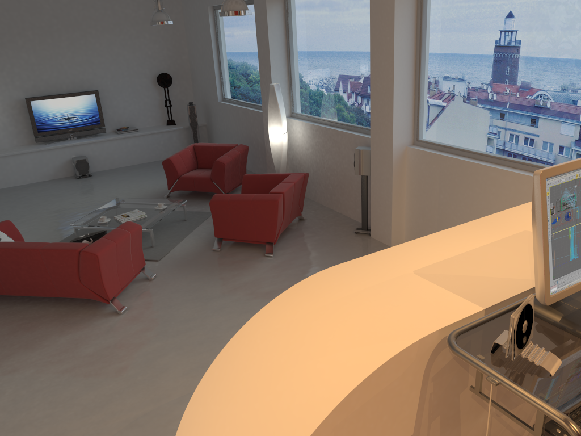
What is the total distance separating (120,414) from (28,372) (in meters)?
1.09

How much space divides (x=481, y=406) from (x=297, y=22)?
6673 millimetres

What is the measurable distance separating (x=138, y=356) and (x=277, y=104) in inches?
170

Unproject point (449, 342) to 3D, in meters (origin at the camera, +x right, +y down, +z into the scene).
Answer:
(0.43, 0.33, 1.34)

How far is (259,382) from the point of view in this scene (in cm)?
147

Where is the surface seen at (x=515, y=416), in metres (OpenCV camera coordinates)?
(0.55, 0.49, 1.24)

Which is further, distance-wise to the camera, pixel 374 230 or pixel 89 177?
pixel 89 177

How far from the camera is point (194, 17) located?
408 inches

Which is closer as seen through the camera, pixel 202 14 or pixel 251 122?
pixel 251 122

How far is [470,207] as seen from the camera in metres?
5.10

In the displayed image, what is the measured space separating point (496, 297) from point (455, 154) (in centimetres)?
397

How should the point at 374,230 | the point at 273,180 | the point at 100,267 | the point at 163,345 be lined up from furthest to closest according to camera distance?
the point at 273,180 → the point at 374,230 → the point at 100,267 → the point at 163,345

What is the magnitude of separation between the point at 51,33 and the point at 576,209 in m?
10.7

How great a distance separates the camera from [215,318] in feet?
15.7

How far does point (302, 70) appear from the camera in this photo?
24.6 feet

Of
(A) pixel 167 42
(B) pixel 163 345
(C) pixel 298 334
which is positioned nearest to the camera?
(C) pixel 298 334

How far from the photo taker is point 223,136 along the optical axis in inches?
412

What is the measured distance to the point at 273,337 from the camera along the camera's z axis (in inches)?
61.7

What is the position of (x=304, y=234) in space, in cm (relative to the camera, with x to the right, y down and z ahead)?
(19, 22, 658)

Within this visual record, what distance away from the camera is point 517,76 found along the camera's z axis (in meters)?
4.45

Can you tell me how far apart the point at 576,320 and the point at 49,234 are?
23.5ft

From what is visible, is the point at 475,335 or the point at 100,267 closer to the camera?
the point at 475,335

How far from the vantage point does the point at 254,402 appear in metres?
1.44
